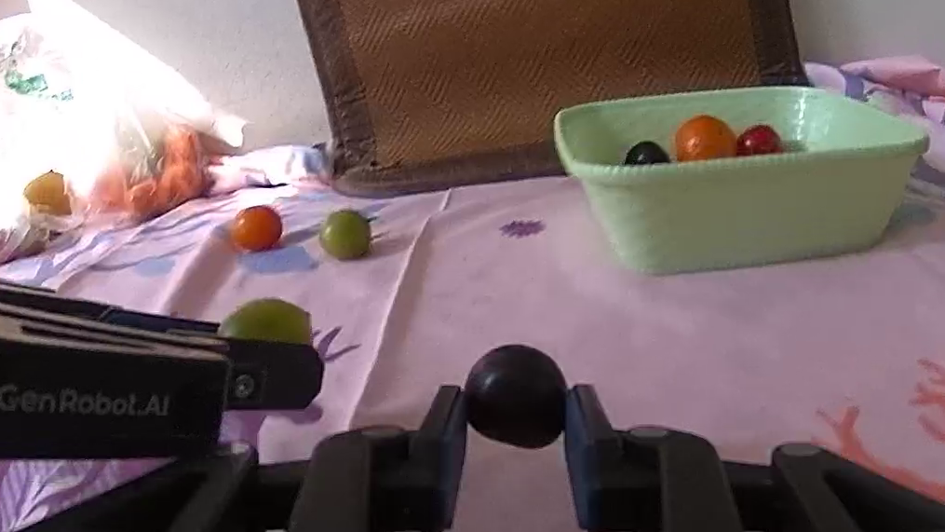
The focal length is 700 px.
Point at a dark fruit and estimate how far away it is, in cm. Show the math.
Pixel: (515, 387)
Edge pixels: (510, 444), (520, 345)
Size in the image = √((520 - 510)² + (444 - 345)²) = 100 px
Real size ≈ 2.1 cm
Depth = focal length · real size / size in the image = 700 · 2.1 / 100 = 14.7 cm
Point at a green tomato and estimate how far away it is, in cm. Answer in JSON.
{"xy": [344, 231], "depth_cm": 36.3}
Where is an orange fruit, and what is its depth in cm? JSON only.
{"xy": [706, 138], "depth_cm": 39.4}
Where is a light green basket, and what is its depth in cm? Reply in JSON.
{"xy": [830, 197], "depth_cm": 27.8}
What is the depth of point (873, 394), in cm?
20.3
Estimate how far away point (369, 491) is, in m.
0.080
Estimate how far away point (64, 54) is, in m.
0.528
